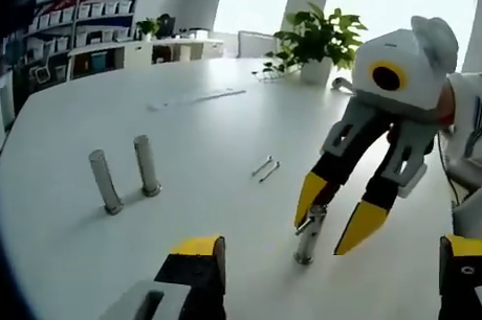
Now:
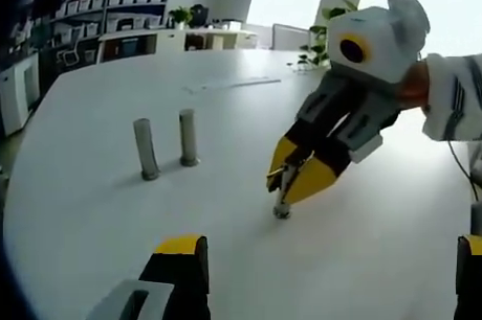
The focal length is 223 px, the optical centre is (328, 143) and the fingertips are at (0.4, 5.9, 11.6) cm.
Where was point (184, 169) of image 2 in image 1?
[147, 200]
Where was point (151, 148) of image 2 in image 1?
[110, 181]
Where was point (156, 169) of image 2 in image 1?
[118, 203]
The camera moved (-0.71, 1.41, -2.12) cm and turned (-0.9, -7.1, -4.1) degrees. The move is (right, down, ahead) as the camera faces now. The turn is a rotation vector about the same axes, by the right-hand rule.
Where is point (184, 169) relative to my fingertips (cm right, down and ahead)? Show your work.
Same point in image 1: (147, 200)
Lens distortion: too large to triangulate
Estimated depth ≈ 21.7 cm
Right of the camera ≈ -16.5 cm
Down from the camera ≈ 3.1 cm
Offset = (right, down, depth) - fingertips = (-16.5, 3.1, 21.7) - (0.4, 5.9, 11.6) = (-16.9, -2.8, 10.1) cm
Between the fingers? no
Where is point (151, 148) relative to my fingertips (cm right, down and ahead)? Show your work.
Same point in image 1: (110, 181)
Lens distortion: too large to triangulate
Estimated depth ≈ 17.9 cm
Right of the camera ≈ -18.4 cm
Down from the camera ≈ 0.6 cm
Offset = (right, down, depth) - fingertips = (-18.4, 0.6, 17.9) - (0.4, 5.9, 11.6) = (-18.8, -5.3, 6.3) cm
Between the fingers? no
